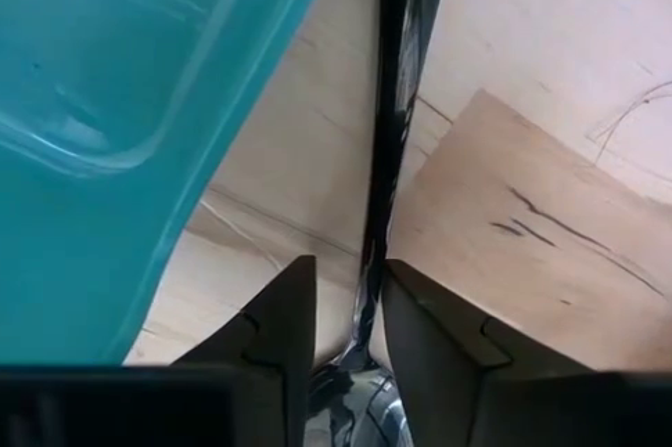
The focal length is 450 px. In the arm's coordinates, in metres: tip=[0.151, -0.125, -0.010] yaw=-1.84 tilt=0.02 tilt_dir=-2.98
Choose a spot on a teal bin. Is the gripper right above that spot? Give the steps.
Teal bin: at (69, 64)
Where the gripper would land: (350, 264)
Gap right in the picture ≈ -0.060 m
Gap up in the picture ≈ 0.050 m
Picture right, in the arm's axes = (cos(yaw), sin(yaw)) = (cos(-1.84), sin(-1.84)) = (-0.266, -0.964)
Picture up, in the arm's axes = (-sin(yaw), cos(yaw)) = (0.964, -0.266)
Move = gap right × picture right + gap up × picture up = -0.060 × (-0.266, -0.964) + 0.050 × (0.964, -0.266) = (0.064, 0.045) m
New position = tip + move = (0.151, -0.125) + (0.064, 0.045) = (0.215, -0.080) m
Length of the move = √(0.064² + 0.045²) = 0.078 m
Lined up (within 0.02 m)? 0.078 ≥ 0.02, so no
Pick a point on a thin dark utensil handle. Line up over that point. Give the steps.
Thin dark utensil handle: at (402, 58)
Where the gripper would land: (350, 264)
Gap right in the picture ≈ 0.009 m
Gap up in the picture ≈ 0.050 m
Picture right, in the arm's axes = (cos(yaw), sin(yaw)) = (cos(-1.84), sin(-1.84)) = (-0.266, -0.964)
Picture up, in the arm's axes = (-sin(yaw), cos(yaw)) = (0.964, -0.266)
Move = gap right × picture right + gap up × picture up = 0.009 × (-0.266, -0.964) + 0.050 × (0.964, -0.266) = (0.046, -0.022) m
New position = tip + move = (0.151, -0.125) + (0.046, -0.022) = (0.197, -0.147) m
Length of the move = √(0.046² + (-0.022)²) = 0.051 m
Lined up to begin with (within 0.02 m)? 0.051 ≥ 0.02, so no
